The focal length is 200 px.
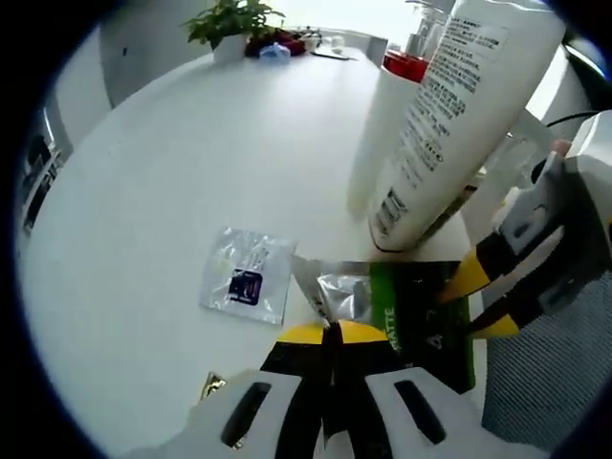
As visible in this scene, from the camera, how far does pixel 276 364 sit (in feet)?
0.21

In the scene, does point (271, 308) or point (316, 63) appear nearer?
point (271, 308)

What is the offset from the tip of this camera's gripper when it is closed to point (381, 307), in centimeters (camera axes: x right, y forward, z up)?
(3.9, 0.1, 0.3)

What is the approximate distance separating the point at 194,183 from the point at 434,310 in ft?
0.80

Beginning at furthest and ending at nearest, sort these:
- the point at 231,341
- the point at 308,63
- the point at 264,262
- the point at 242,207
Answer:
the point at 308,63
the point at 242,207
the point at 264,262
the point at 231,341

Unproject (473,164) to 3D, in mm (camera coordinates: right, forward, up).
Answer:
(53, 55, 26)

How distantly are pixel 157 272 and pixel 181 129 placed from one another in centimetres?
23.7

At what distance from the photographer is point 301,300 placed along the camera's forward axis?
0.429 ft

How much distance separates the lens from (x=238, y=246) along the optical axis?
144 mm

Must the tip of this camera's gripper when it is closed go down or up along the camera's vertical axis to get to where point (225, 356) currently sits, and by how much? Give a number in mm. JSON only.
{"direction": "down", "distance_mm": 28}

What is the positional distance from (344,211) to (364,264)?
2.06 inches

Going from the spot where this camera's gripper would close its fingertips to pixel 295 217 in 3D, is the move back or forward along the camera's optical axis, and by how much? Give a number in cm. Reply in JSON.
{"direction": "forward", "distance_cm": 3.9}

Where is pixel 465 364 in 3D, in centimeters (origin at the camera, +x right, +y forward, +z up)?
(10.9, 10.6, -10.0)

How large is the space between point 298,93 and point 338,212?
0.29 metres

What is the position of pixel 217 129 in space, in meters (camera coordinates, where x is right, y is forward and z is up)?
(-0.150, 0.224, 0.148)

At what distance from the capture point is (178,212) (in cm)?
15.1

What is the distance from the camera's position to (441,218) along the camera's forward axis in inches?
4.51

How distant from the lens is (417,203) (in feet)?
0.27

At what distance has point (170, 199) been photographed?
15.7 cm

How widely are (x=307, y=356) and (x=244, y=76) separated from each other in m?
0.58

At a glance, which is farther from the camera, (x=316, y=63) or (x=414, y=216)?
(x=316, y=63)

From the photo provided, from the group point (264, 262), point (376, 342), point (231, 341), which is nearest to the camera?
point (376, 342)

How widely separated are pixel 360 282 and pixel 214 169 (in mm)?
180

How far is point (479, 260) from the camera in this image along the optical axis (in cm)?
9.2

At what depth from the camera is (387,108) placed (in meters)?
0.09

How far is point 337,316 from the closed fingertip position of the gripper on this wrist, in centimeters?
1.1

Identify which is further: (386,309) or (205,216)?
(205,216)
